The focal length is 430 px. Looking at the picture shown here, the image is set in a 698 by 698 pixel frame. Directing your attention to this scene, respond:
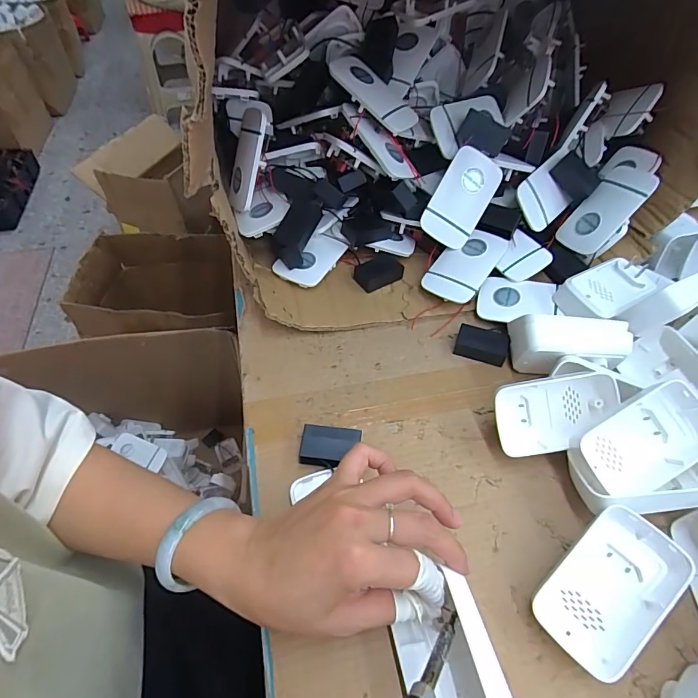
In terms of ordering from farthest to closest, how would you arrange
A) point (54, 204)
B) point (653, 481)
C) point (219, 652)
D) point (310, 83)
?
point (54, 204), point (310, 83), point (219, 652), point (653, 481)

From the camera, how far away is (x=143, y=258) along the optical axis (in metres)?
1.23

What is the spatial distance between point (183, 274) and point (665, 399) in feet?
4.01

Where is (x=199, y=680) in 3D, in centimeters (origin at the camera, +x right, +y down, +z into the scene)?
(-14.1, 31.3, 40.6)

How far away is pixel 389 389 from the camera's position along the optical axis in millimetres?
402

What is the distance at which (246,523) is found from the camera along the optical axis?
10.96 inches

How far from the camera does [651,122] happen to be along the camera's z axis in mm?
468

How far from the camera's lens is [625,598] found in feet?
0.94

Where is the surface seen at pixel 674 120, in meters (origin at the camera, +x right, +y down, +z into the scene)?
(0.342, -0.240, 0.452)

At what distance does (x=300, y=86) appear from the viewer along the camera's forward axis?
49.2 cm

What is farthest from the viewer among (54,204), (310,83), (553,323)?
(54,204)

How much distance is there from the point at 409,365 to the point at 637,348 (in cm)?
21.8

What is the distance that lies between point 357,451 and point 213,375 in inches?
32.55

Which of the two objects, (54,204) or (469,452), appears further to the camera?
(54,204)

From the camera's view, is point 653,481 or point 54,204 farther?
point 54,204

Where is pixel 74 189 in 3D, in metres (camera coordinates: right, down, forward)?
(-1.201, -0.697, 1.885)

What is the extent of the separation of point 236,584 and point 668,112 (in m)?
0.59

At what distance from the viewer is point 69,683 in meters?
0.22

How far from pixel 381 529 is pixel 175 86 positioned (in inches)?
103.64

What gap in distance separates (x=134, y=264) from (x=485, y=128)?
3.586 ft

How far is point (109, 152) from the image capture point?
4.932ft

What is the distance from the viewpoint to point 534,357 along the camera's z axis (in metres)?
0.38

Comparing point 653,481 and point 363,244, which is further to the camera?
point 363,244
